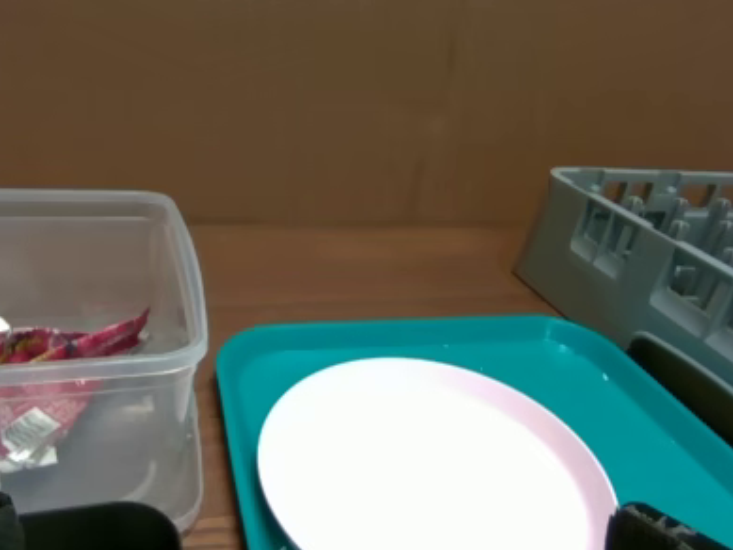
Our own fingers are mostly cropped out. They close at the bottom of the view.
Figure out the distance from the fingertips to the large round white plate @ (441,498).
Roughly 0.244 metres.
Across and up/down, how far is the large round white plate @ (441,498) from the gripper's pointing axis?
0.066 metres right, then 0.157 metres down.
